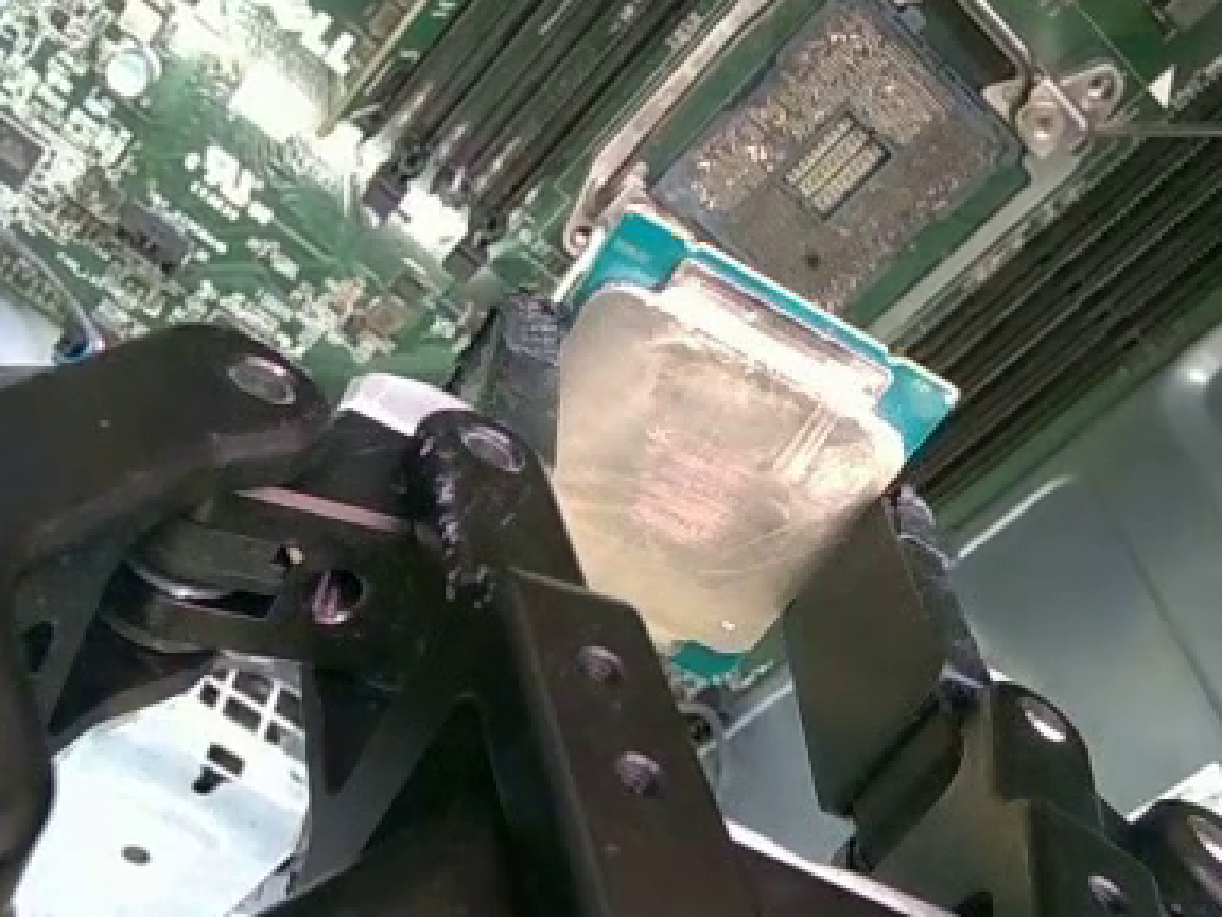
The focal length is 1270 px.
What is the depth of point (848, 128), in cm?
25.6
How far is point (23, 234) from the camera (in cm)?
27.4
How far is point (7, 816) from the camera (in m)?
0.061
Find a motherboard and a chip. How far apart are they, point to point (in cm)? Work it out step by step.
Motherboard: pixel (313, 65), depth: about 25.3 cm
Chip: pixel (857, 144), depth: about 25.7 cm
Difference in the image plane: about 11.1 cm
Depth difference = 25.7 - 25.3 = 0.4 cm
Total distance = sqrt(difference in the image plane^2 + depth difference^2) = sqrt(11.1^2 + 0.4^2) = 11.1 cm
